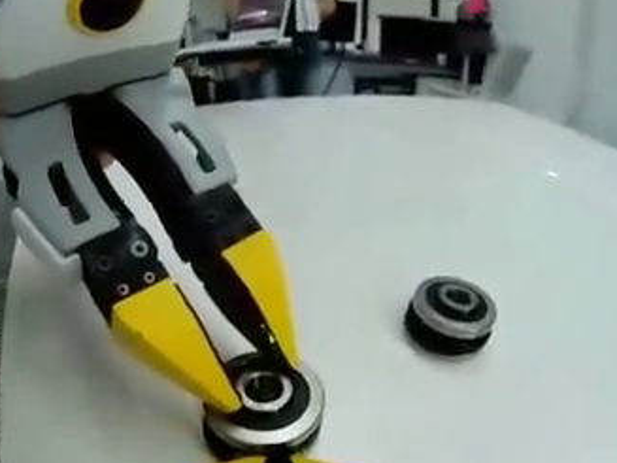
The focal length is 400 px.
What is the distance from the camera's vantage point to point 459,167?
0.422 m

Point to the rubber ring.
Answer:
(231, 437)

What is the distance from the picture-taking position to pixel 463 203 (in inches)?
12.94

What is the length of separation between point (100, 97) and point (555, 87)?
225.3 centimetres

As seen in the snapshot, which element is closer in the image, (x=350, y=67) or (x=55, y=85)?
(x=55, y=85)

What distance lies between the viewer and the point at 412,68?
198.4 cm

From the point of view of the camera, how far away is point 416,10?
10.087 ft

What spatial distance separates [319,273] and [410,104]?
64.7 centimetres

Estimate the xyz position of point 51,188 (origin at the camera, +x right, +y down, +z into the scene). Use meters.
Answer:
(-0.080, -0.015, 0.107)

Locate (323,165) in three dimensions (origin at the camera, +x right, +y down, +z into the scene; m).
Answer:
(0.015, -0.065, 0.386)

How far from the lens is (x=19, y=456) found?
0.099m

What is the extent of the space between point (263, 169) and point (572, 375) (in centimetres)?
30.0

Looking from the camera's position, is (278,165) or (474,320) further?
(278,165)

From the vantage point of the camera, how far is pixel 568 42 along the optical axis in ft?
5.294

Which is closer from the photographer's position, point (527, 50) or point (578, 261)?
point (578, 261)

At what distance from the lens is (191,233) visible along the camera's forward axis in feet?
0.446

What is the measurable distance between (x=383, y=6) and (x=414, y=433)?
391.5cm

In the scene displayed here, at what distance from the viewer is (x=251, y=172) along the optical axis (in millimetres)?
357
